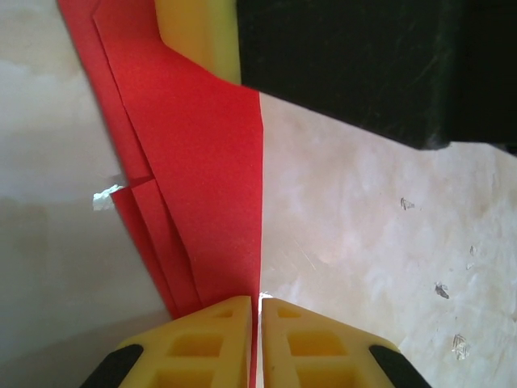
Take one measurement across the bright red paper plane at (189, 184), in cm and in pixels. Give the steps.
Physical size ≈ 4.4 cm
Edges: (115, 205), (262, 164)
Apparent size = sqrt((262 - 115)^2 + (205 - 164)^2) = 153 px
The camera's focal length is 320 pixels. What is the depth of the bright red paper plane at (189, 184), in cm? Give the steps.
Distance from the camera = focal length * physical size / apparent size = 320 * 4.4 / 153 = 9.2 cm
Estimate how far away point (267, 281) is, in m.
0.101
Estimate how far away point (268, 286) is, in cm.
10.2
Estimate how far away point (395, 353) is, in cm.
6.1
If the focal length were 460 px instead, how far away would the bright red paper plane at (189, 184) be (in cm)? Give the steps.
Distance from the camera = focal length * physical size / apparent size = 460 * 4.4 / 153 = 13.2 cm
